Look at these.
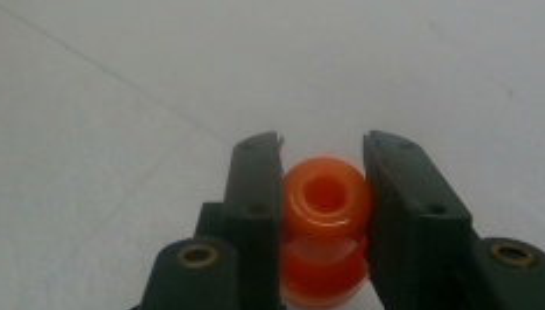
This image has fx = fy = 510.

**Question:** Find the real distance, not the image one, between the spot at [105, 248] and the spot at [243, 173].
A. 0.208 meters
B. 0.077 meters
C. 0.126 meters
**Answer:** B

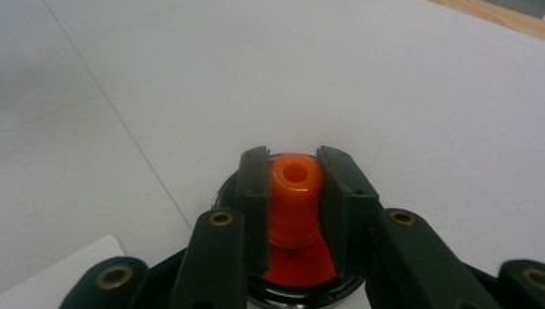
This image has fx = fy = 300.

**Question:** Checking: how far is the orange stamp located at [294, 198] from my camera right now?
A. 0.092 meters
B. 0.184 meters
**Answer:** A

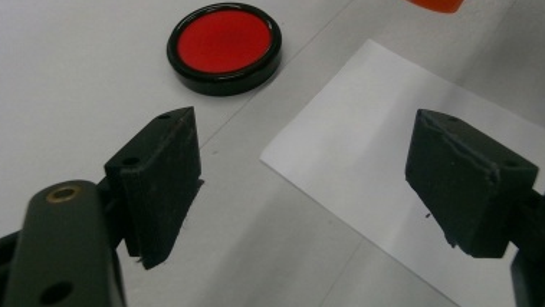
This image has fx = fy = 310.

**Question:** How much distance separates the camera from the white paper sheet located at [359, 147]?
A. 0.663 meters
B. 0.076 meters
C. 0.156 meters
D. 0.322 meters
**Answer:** C

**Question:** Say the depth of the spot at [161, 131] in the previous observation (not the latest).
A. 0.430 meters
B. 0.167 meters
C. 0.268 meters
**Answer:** B

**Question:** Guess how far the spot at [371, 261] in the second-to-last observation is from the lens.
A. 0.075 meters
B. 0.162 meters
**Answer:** A

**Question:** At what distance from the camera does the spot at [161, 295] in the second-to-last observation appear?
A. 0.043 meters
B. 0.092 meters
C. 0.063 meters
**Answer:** C

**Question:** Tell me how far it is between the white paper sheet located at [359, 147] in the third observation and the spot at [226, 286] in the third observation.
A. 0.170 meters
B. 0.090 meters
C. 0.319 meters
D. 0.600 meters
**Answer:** B

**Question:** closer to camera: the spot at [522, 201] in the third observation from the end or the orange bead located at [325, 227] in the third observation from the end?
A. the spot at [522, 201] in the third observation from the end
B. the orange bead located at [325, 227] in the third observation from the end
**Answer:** B

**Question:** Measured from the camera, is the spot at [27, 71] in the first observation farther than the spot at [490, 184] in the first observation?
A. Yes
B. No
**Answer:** A

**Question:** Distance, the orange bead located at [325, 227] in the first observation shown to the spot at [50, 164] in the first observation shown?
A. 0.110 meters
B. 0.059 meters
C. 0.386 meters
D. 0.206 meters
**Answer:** A

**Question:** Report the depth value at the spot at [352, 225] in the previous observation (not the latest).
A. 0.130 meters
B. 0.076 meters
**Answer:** B

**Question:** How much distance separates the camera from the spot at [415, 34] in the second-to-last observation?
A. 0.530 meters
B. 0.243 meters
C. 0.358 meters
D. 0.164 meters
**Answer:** B

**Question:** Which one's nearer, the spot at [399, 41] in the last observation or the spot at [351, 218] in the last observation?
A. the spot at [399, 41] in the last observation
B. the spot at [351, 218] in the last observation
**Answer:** B

